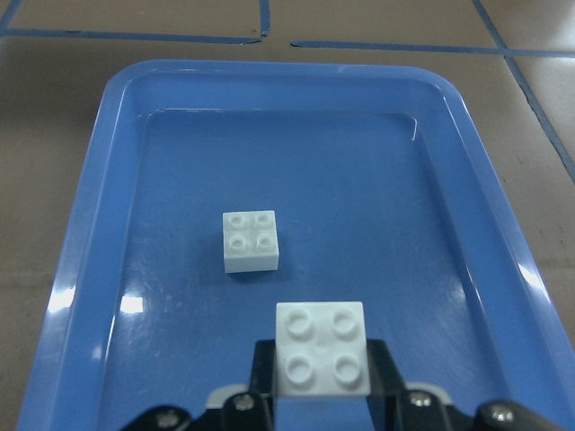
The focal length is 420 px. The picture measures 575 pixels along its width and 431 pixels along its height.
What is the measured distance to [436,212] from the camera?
29.5 cm

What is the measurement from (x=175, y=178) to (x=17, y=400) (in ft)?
0.518

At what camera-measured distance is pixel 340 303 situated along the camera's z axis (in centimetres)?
15.3

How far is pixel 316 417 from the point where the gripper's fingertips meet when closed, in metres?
0.070

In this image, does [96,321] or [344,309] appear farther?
[96,321]

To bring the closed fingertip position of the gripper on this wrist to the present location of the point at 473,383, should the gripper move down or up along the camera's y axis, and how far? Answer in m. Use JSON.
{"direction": "down", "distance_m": 0.035}

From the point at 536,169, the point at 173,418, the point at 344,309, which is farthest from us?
the point at 536,169

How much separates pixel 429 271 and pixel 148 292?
173 mm

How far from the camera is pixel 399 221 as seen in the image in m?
0.288

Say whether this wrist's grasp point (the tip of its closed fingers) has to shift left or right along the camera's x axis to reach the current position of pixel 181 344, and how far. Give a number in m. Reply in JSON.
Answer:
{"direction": "left", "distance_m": 0.071}

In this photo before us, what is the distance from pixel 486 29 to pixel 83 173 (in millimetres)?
419

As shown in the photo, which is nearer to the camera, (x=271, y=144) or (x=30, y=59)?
(x=271, y=144)

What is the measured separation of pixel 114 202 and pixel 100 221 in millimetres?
23

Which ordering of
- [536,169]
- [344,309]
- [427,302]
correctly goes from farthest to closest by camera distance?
[536,169] → [427,302] → [344,309]

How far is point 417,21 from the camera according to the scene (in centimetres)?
43.8

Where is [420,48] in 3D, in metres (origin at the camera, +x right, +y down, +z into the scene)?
(0.129, -0.164, 0.411)

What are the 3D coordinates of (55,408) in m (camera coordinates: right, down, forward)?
(-0.103, 0.085, 0.183)

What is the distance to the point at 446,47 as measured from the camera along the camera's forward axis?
41.6 cm

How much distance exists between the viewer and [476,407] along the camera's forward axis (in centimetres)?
22.3

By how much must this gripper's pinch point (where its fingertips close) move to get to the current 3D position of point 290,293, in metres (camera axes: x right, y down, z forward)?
(-0.011, -0.011, 0.091)

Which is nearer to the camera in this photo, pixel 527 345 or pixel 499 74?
pixel 527 345

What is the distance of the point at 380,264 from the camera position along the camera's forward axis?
0.267 meters

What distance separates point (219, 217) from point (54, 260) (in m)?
0.103

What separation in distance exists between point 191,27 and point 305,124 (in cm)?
16.4

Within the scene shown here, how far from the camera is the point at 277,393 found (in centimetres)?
13.8

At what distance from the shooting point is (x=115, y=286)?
24.4 centimetres

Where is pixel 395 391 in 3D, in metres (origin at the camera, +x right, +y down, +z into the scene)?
(0.031, 0.051, 0.120)
